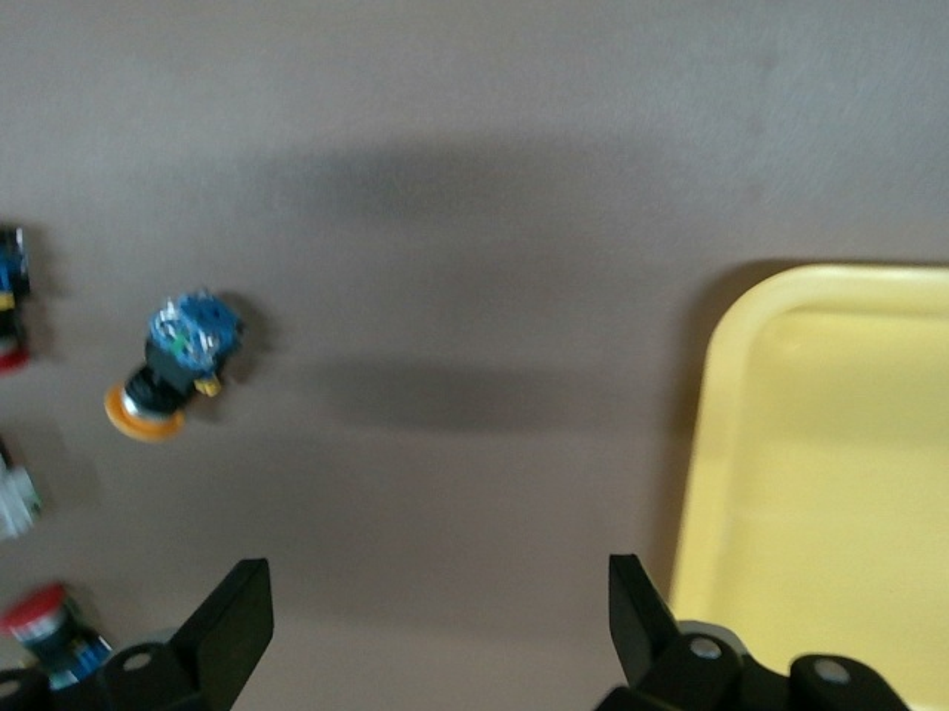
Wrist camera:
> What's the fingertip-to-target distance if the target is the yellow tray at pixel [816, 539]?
19.9 cm
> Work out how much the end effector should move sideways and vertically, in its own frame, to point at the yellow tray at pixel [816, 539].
right 17.0 cm, down 3.7 cm
